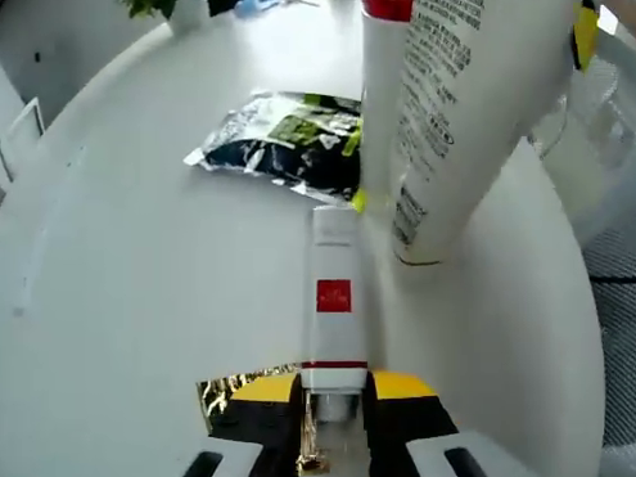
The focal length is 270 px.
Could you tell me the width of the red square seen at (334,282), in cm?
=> Approximately 1.6 cm.
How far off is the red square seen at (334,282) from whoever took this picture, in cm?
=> 12.4 cm or so.
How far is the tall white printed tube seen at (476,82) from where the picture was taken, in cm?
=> Somewhere near 4.1 cm.
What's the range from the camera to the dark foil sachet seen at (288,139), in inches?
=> Depth: 7.9 in.
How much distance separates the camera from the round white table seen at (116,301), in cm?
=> About 16.0 cm from the camera.
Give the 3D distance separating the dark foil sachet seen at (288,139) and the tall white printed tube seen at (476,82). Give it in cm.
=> Just about 18.1 cm.
